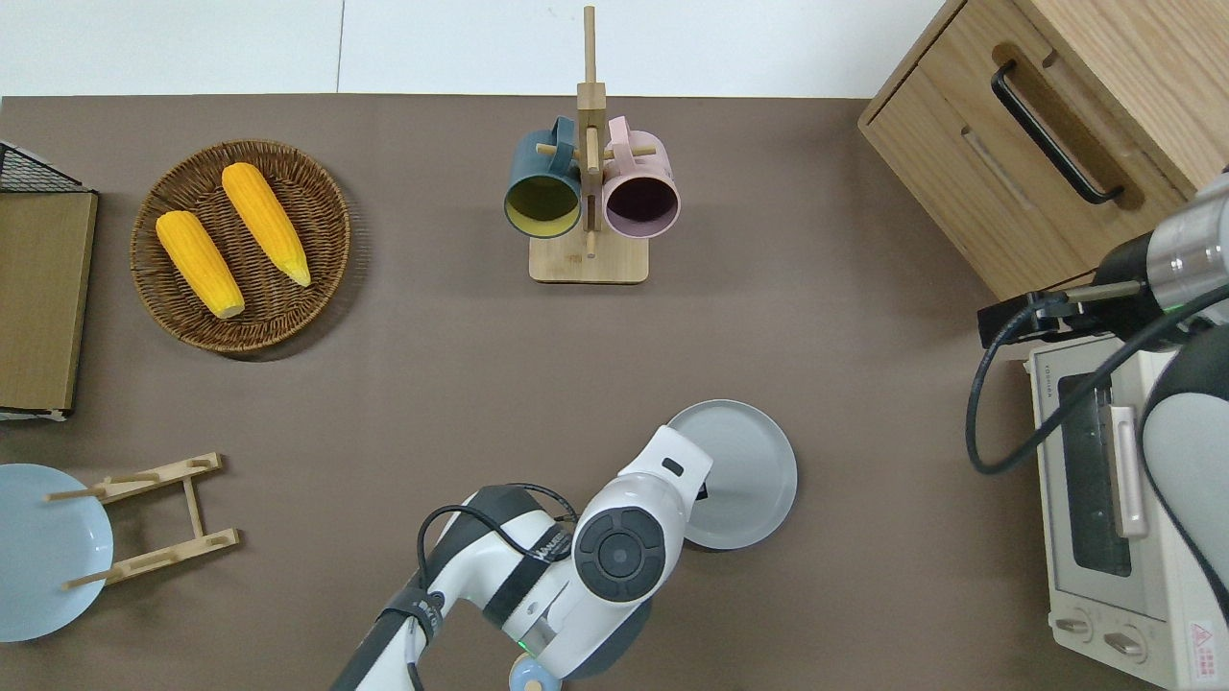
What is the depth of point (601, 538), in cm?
49.7
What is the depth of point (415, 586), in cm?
49.2
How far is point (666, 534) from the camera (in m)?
0.508
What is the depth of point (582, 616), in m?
0.511
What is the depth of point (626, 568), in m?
0.493
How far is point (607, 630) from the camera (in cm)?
52.3
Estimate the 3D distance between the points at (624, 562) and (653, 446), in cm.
16.7
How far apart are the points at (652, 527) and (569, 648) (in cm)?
12.2
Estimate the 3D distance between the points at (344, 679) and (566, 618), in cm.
16.3
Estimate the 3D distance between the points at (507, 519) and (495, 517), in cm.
1.0
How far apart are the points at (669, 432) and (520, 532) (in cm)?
17.9
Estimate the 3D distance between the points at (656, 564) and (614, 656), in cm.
10.3
